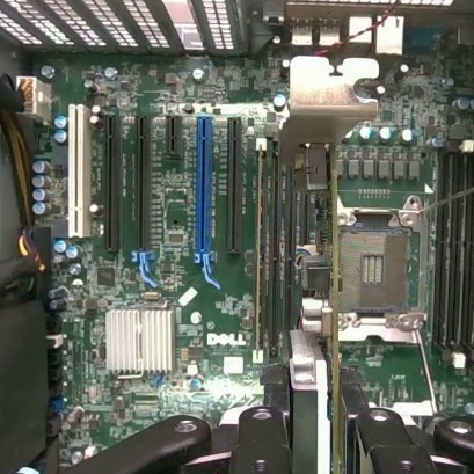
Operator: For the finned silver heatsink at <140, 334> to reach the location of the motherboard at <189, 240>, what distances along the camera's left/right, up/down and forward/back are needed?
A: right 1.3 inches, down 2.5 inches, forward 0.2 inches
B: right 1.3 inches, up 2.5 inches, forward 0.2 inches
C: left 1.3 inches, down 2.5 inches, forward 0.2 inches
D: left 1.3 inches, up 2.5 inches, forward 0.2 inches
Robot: B
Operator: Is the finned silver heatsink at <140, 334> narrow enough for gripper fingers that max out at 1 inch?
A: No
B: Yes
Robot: A
